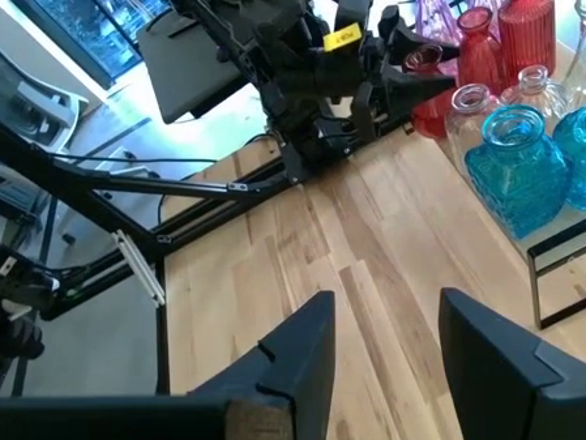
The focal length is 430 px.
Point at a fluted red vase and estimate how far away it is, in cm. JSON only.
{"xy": [531, 46], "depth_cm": 46.5}
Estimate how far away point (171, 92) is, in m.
1.05
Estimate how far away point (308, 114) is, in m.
0.71
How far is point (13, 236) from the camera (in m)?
2.91
